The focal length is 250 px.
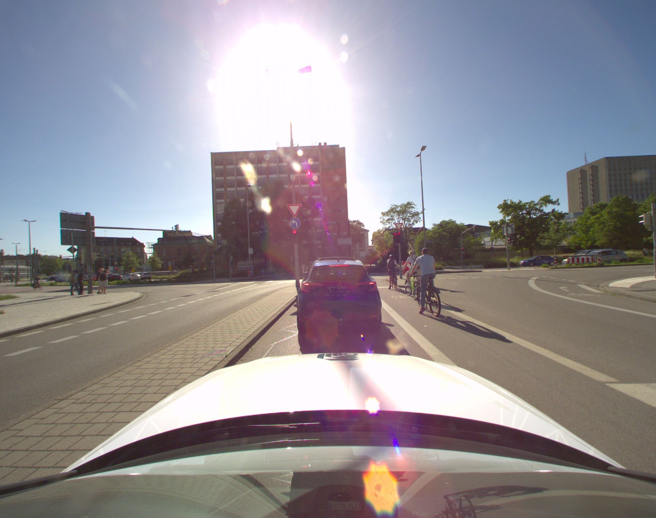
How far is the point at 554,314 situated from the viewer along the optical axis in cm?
640

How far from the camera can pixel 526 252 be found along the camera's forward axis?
54562 mm

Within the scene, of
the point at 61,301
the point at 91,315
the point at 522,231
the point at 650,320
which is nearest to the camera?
the point at 650,320

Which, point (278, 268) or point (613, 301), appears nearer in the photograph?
point (613, 301)

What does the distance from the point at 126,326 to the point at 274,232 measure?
46074 millimetres

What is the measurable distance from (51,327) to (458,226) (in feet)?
149

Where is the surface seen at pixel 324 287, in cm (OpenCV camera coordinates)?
(-6, 56, 501)

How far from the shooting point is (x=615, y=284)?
1068 cm

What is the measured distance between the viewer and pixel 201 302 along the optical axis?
34.5ft

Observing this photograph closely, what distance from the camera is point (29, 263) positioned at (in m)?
59.0

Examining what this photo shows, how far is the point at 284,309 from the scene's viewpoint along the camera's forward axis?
7.50 meters

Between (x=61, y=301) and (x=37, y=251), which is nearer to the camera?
(x=61, y=301)

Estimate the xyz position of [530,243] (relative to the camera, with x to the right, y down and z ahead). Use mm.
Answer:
(34398, -2616, 41661)

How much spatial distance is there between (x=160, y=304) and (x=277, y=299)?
572 centimetres

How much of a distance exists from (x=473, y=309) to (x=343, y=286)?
4.62 metres

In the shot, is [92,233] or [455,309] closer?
[455,309]

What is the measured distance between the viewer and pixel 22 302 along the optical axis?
15577 millimetres

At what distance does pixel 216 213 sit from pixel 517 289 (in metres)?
83.7

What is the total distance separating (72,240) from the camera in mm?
19137

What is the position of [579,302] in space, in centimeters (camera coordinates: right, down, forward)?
(807, 136, 782)

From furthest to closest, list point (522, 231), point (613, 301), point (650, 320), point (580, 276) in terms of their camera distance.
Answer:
point (522, 231), point (580, 276), point (613, 301), point (650, 320)

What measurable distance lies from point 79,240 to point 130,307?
14.3 metres

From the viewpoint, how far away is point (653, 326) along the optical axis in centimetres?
511
